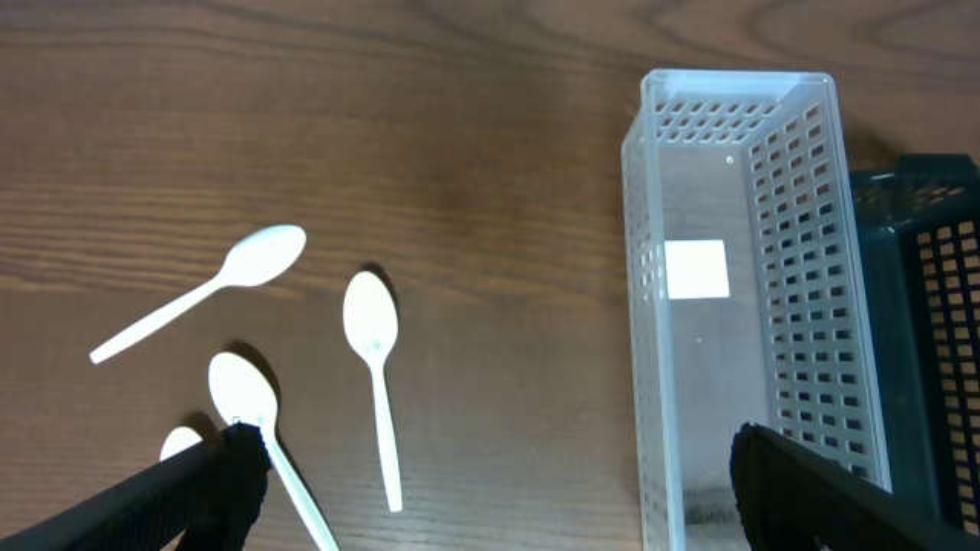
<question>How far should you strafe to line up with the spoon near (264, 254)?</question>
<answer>Left: 17.0 cm</answer>
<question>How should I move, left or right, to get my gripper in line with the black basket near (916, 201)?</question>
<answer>Right</answer>
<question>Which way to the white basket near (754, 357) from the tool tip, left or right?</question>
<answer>Right</answer>
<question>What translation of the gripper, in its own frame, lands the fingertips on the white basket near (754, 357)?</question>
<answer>Right: 19.8 cm, down: 14.9 cm, forward: 24.1 cm</answer>
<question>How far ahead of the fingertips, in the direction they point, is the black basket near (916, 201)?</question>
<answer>27.6 cm</answer>
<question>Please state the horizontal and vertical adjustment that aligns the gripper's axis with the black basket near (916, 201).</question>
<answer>Right: 30.8 cm, down: 3.7 cm</answer>
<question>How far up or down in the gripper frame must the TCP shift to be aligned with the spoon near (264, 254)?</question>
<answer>Down: 7.5 cm</answer>
